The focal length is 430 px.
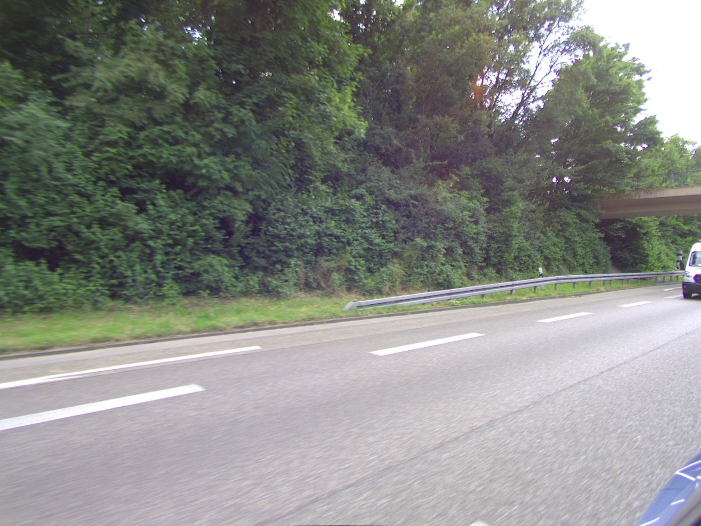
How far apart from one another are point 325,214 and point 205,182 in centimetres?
476

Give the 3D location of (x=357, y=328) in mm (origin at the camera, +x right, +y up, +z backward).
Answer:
(150, -1362, -9416)

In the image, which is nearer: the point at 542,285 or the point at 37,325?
the point at 37,325

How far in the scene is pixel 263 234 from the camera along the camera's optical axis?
1272 cm

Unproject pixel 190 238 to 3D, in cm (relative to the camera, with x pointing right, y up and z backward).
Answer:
(-399, 59, -1076)

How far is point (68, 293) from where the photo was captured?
916cm

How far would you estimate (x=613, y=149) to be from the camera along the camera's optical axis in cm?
2835

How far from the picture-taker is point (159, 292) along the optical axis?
33.7ft

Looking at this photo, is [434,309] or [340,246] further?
[340,246]

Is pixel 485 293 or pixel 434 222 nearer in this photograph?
pixel 485 293

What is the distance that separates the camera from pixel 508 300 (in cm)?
1572

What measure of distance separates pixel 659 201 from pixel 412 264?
961 inches

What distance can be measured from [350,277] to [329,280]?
0.92 meters

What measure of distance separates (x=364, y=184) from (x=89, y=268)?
1027 centimetres

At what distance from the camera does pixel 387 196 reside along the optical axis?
659 inches

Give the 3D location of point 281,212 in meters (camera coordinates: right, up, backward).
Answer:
(-2.01, 1.43, -12.73)

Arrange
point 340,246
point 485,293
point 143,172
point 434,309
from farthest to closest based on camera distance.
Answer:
point 485,293 > point 340,246 > point 434,309 > point 143,172

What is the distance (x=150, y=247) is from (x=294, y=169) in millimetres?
6473

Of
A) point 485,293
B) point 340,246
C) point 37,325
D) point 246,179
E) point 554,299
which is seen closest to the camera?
point 37,325

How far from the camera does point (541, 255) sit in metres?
24.0

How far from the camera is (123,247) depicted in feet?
31.8

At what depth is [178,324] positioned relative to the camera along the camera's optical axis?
8.40 metres

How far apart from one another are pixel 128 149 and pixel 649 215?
42.3m
